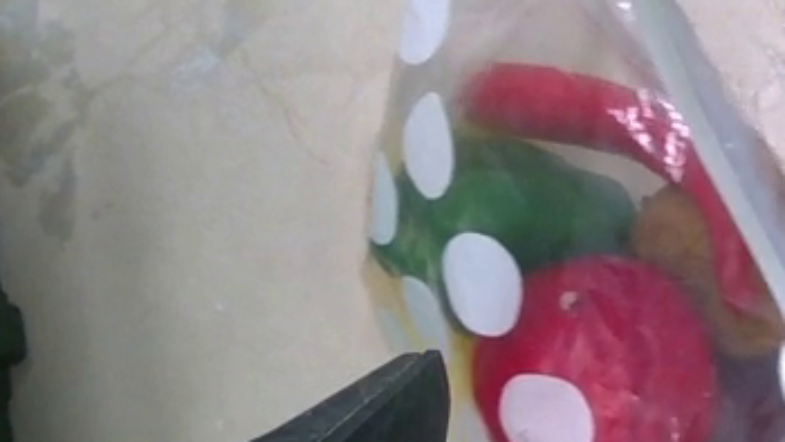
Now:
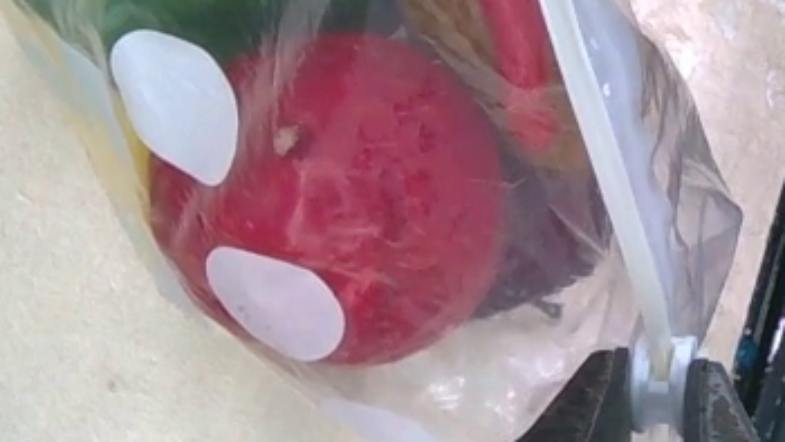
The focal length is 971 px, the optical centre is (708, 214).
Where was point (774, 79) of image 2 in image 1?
out of view
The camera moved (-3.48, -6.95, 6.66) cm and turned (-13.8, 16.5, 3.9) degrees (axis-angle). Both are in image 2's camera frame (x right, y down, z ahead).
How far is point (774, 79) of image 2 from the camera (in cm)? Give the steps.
Same point in image 1: out of view, so can't triangulate
Depth by eye ~ 39.3 cm
